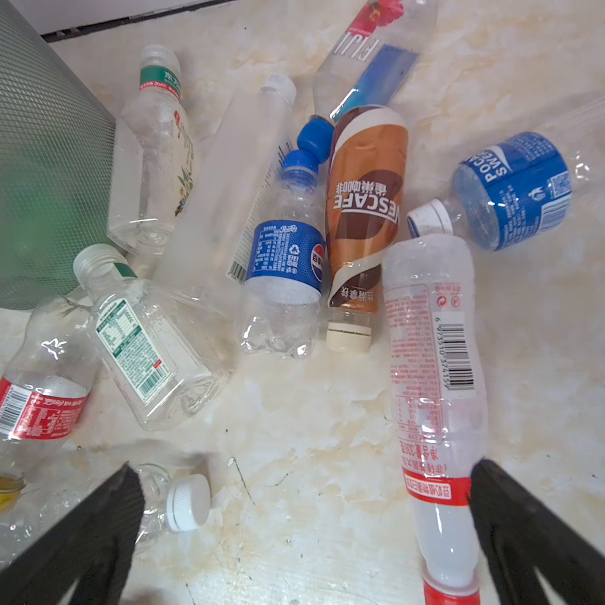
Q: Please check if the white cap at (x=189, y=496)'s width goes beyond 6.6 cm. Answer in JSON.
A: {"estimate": false}
